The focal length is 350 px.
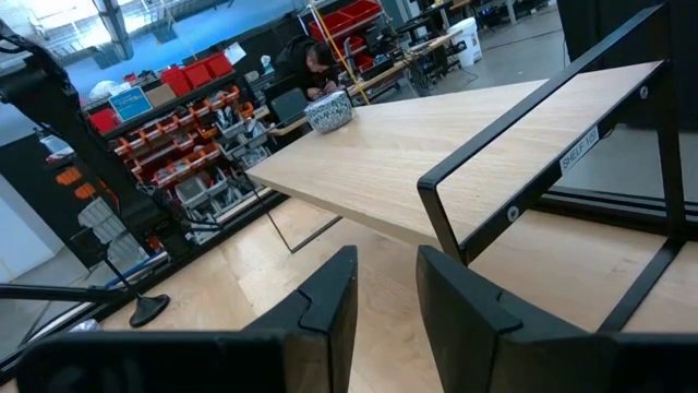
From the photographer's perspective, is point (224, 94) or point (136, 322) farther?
point (224, 94)

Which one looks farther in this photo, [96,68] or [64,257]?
[64,257]

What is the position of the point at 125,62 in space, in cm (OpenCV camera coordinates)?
(-233.5, -141.7, 363.6)

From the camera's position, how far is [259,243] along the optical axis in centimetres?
64.3

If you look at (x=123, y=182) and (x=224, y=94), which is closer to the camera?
(x=123, y=182)

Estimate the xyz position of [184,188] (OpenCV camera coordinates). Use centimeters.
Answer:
(-103.5, -6.7, 219.9)

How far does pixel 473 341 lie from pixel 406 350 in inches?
9.91

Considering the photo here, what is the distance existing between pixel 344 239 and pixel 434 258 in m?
0.422

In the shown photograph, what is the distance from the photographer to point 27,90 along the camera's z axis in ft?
1.727

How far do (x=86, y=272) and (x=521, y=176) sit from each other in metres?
4.371

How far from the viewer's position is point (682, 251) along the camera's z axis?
10.40 inches

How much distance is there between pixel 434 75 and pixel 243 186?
2.309 meters

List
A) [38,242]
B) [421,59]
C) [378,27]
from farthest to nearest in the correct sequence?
[38,242]
[378,27]
[421,59]

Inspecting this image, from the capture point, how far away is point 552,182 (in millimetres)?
172

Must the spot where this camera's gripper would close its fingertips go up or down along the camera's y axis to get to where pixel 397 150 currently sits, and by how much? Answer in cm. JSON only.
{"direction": "up", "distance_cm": 5.8}

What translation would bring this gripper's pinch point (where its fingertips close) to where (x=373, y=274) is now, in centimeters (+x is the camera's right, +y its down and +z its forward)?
(1.6, 6.9, 30.2)

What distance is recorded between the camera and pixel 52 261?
12.794 ft

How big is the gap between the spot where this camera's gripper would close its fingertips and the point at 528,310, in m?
0.050

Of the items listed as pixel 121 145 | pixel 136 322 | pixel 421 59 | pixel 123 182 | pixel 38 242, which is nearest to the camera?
pixel 136 322

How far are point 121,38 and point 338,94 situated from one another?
4139 mm

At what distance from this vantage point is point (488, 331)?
2.39 inches

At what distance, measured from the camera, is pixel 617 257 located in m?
0.285

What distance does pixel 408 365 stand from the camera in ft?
0.930

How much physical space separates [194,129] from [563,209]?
224.3 centimetres

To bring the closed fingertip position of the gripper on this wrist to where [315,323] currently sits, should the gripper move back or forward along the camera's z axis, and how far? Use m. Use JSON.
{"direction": "back", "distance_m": 0.049}

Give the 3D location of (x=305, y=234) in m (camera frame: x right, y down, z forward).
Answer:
(-0.074, 0.059, 0.592)

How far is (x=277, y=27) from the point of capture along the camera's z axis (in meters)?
4.022
